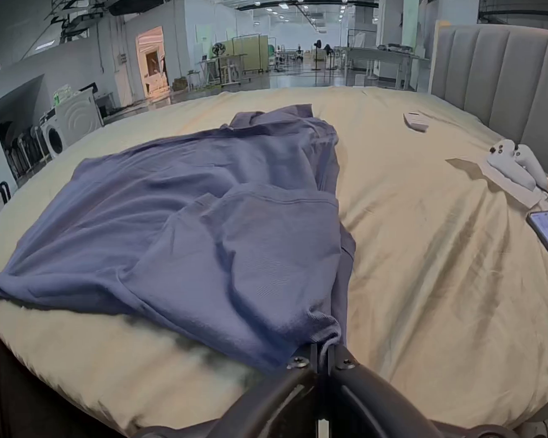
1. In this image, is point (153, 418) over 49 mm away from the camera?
yep
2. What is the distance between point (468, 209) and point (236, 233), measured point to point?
26.3 cm
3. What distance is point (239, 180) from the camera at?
29.2 cm
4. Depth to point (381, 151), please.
35.1 cm
